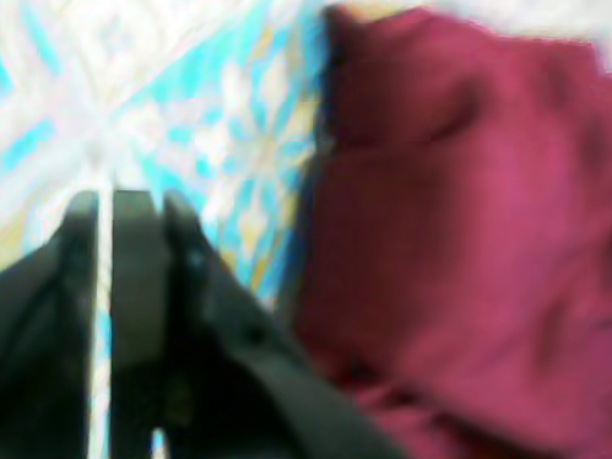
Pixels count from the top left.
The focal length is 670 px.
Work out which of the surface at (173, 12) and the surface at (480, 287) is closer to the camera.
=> the surface at (173, 12)
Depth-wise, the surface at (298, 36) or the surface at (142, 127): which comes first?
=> the surface at (142, 127)
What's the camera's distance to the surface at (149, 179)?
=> 19.7cm
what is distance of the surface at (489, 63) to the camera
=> 26.6cm
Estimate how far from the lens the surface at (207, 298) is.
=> 9.2cm
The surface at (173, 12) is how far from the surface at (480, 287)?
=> 14.1cm
